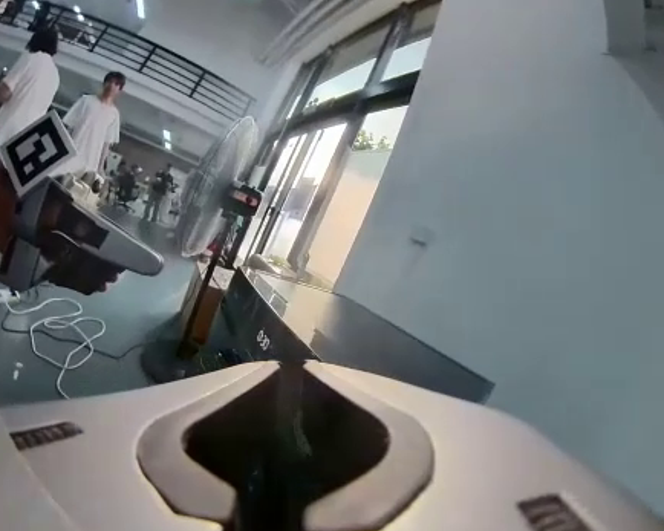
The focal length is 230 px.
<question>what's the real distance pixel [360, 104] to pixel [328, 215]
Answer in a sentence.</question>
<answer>My estimate is 1.29 meters.</answer>
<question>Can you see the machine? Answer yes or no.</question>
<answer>yes</answer>
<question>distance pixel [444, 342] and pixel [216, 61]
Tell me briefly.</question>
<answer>6.60 meters or so.</answer>
